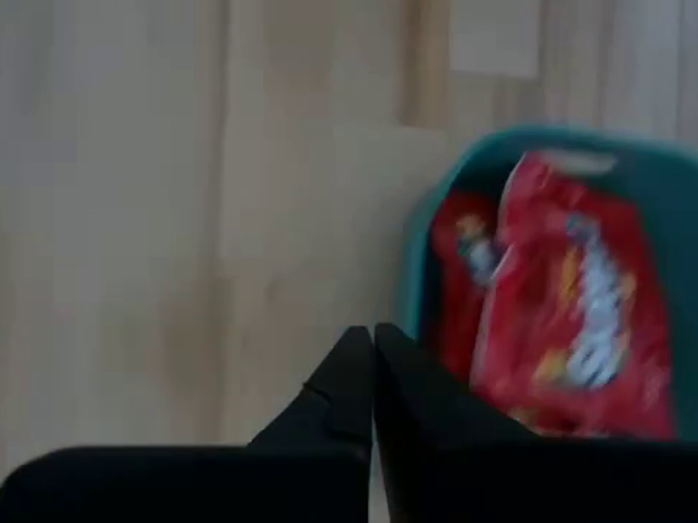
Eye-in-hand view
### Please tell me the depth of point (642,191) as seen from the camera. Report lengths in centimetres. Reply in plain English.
Measured from the camera, point (642,191) is 16.8 centimetres away.

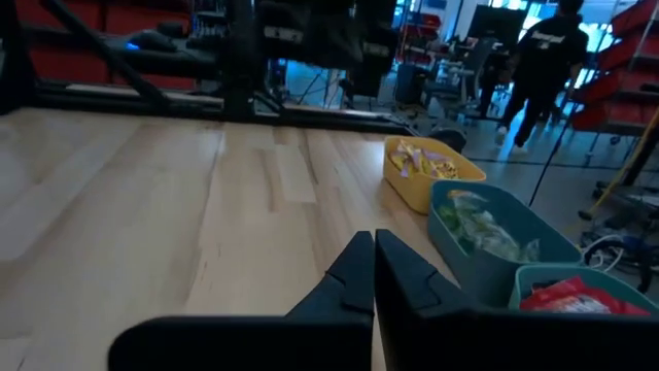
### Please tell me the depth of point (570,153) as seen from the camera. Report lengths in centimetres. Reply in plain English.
Measured from the camera, point (570,153) is 381.8 centimetres away.

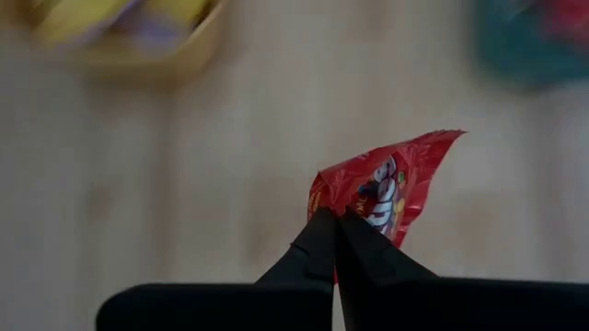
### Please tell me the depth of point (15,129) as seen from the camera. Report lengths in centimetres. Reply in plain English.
Measured from the camera, point (15,129) is 16.2 centimetres away.

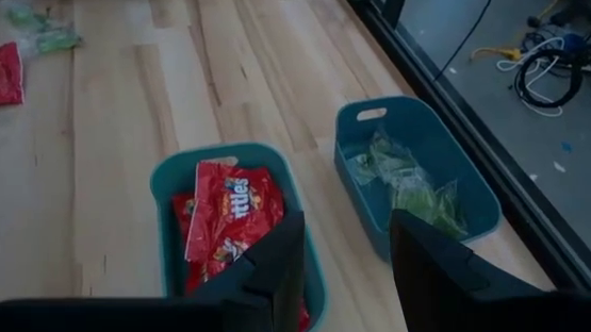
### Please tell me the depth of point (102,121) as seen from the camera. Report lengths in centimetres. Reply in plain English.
Measured from the camera, point (102,121) is 35.5 centimetres away.

